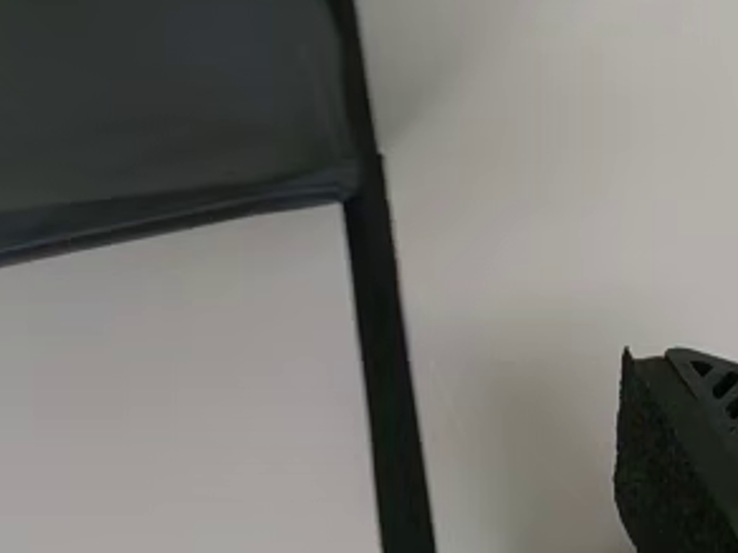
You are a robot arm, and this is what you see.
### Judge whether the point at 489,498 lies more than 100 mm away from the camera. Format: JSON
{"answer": true}

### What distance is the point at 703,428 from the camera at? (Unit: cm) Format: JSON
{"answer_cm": 9.9}

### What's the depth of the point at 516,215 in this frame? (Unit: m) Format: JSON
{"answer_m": 0.390}

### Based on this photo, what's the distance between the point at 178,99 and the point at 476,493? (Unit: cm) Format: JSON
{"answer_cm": 17.2}

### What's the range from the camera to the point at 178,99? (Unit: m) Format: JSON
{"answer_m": 0.314}

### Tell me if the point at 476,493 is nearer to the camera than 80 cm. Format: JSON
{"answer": true}

